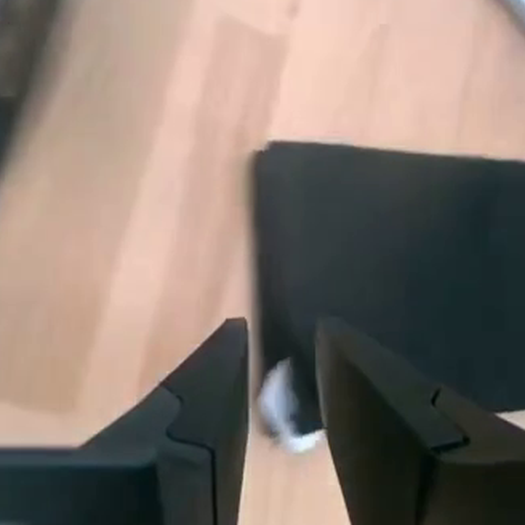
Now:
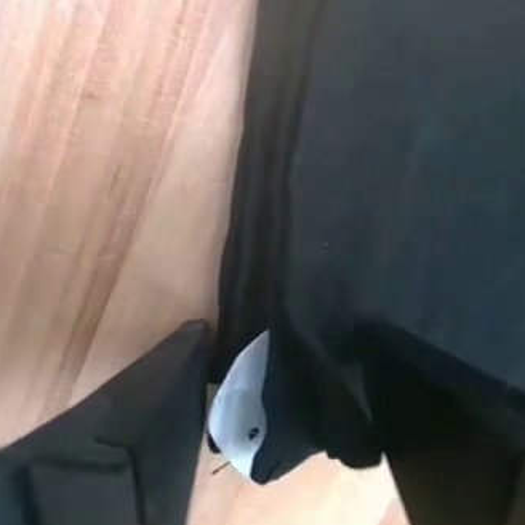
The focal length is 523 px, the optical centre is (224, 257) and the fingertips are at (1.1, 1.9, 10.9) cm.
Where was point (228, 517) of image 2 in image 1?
[288, 494]
